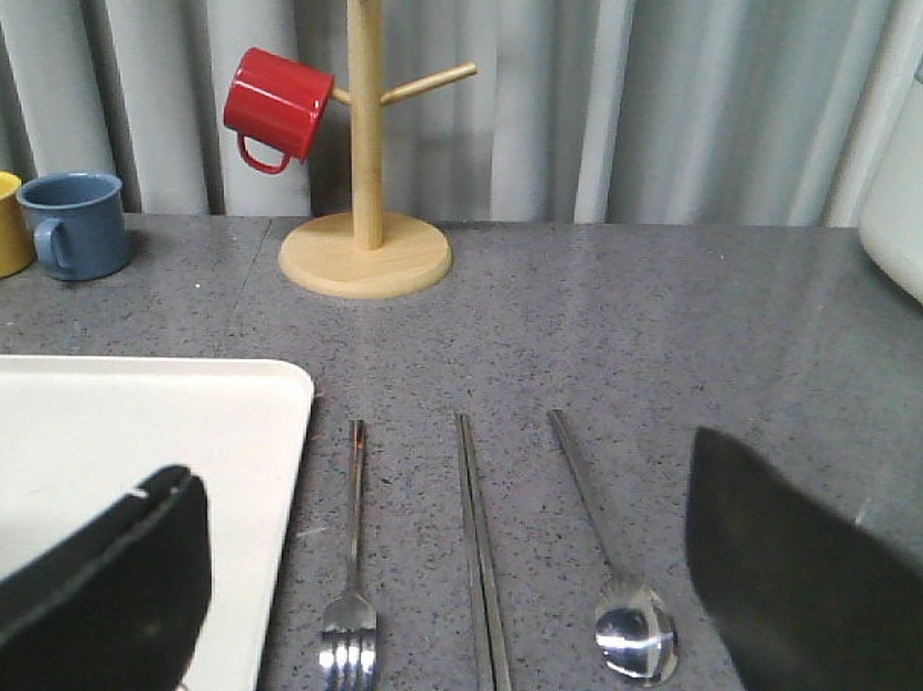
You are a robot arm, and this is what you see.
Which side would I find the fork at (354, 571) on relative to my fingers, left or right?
Looks like left.
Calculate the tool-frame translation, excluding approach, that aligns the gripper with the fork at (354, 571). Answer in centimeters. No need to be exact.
Go 5 cm left and 18 cm down.
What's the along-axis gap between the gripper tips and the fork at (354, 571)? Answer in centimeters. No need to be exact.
About 20 cm, forward only.
